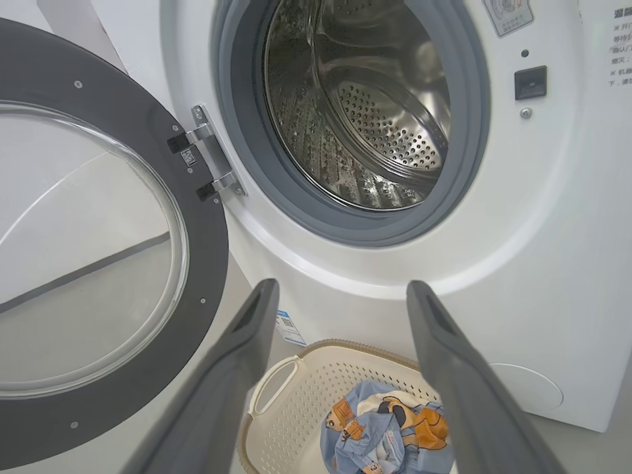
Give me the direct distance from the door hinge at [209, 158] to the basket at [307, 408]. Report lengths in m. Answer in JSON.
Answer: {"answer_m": 0.412}
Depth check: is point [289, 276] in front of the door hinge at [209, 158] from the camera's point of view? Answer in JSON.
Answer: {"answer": false}
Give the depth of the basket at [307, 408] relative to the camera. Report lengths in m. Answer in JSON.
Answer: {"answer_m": 0.514}
